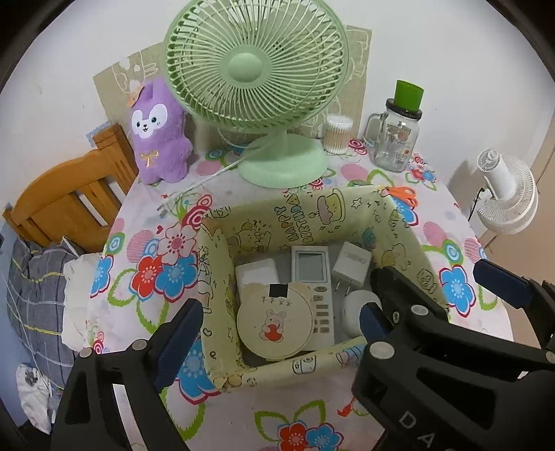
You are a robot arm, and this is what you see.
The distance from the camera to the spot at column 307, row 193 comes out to 20.5 centimeters.
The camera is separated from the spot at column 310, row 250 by 24.8 centimeters.
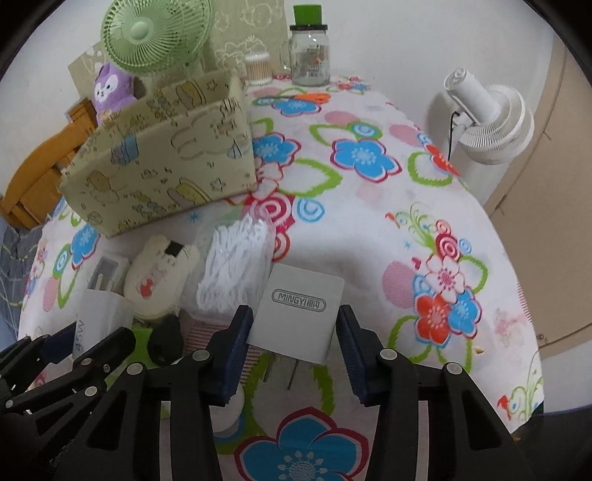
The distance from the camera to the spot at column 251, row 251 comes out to 16.3 centimeters.
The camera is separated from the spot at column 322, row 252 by 17.6 centimeters.
